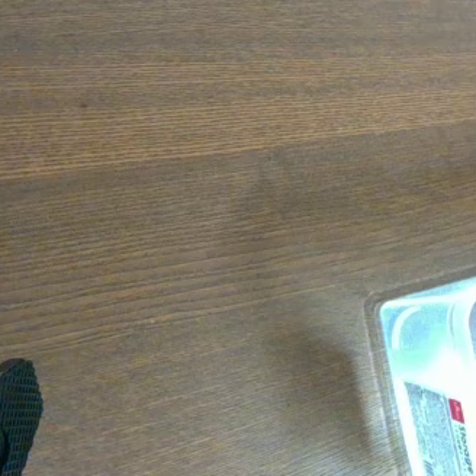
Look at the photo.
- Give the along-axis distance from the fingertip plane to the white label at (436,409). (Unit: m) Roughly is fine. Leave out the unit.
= 0.14
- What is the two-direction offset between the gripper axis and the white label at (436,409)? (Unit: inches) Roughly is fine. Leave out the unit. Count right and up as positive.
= 4, -6
